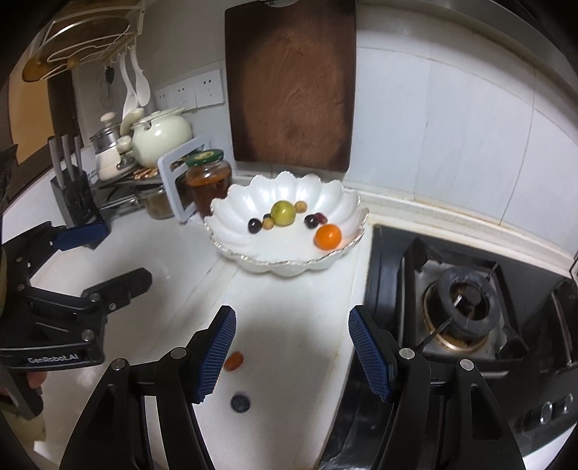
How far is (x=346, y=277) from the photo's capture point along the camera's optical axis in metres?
0.34

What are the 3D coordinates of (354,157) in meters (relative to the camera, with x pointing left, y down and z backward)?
(-0.131, -0.191, -0.429)

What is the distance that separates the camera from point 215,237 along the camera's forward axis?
336 mm

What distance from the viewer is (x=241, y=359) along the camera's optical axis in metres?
0.24

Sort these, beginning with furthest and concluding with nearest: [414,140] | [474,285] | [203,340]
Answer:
[414,140], [474,285], [203,340]

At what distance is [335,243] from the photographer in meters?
0.36

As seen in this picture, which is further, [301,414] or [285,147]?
[285,147]

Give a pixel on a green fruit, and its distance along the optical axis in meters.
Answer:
(284, 213), 0.411 meters

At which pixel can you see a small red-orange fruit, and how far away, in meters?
[234,360], 0.236 meters

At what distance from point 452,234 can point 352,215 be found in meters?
0.26

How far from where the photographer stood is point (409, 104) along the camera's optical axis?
0.31m

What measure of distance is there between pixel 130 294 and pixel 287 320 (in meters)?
0.22

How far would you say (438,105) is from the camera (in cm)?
28.4

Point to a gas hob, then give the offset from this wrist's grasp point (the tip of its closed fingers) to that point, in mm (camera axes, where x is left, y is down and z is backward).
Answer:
(466,307), offset (-238, 45, -100)

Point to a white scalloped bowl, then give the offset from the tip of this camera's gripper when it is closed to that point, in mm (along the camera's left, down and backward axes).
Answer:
[289,264], offset (4, -17, -146)

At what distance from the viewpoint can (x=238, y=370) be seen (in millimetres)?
239

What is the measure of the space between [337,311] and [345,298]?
27 millimetres

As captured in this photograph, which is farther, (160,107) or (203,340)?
(160,107)

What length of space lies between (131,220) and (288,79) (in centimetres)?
55.0

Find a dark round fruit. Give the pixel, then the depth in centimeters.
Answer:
(240, 401), 19.8 centimeters

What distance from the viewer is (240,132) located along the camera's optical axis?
1.450 feet

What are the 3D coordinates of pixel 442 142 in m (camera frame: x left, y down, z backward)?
(-0.297, -0.209, -0.330)
